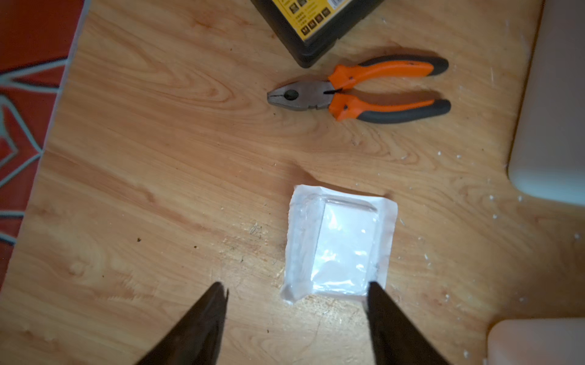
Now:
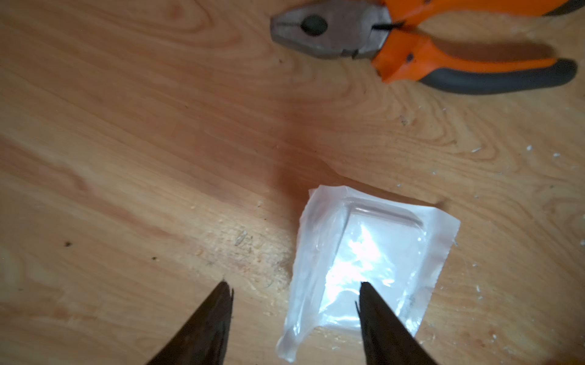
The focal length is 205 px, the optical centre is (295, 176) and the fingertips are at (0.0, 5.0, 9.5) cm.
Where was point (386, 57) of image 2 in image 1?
[333, 108]
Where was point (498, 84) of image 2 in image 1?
[402, 116]
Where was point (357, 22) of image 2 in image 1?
[314, 91]
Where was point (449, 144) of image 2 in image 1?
[385, 155]
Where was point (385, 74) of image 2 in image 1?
[336, 116]
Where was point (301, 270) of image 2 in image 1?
[294, 242]
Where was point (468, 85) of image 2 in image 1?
[386, 118]
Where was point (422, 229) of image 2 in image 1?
[375, 212]
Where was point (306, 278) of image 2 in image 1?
[298, 248]
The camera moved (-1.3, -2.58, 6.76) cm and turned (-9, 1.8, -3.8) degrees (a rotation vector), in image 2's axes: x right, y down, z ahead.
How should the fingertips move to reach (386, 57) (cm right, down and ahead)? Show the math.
In image 1: (333, 108)
Lens distortion: small
Corrected for the turn = (333, 108) rotated by (9, -1.8, 3.8) degrees = (334, 73)
Parallax in x = 334 - 386 = -52 px
Pixels from centre = 334 - 295 = 39 px
Depth = (focal length * move right - pixels from centre * move ahead) / parallax = (205 * (-1.3) - 39 * 6.76) / (-52) = (-266.5 - 263.64) / (-52) = -530.14 / (-52) = 10.2 cm
Right of the camera ≈ 4.5 cm
Down from the camera ≈ -5.6 cm
From the fingertips = (right, down, depth) - fingertips = (4.5, -5.6, 10.2) - (0.0, 5.0, 9.5) = (4.5, -10.6, 0.7) cm
Between the fingers? no
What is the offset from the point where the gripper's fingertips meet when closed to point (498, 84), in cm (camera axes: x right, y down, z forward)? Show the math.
In image 1: (402, 116)
Lens distortion: small
Corrected for the turn = (402, 116) rotated by (9, -1.8, 3.8) degrees = (405, 88)
Parallax in x = 405 - 498 = -93 px
Pixels from centre = 405 - 295 = 110 px
Depth = (focal length * move right - pixels from centre * move ahead) / parallax = (205 * (-1.3) - 110 * 6.76) / (-93) = (-266.5 - 743.6) / (-93) = -1010.1 / (-93) = 10.9 cm
Right of the camera ≈ 10.8 cm
Down from the camera ≈ -4.6 cm
From the fingertips = (right, down, depth) - fingertips = (10.8, -4.6, 10.9) - (0.0, 5.0, 9.5) = (10.8, -9.6, 1.4) cm
Between the fingers? no
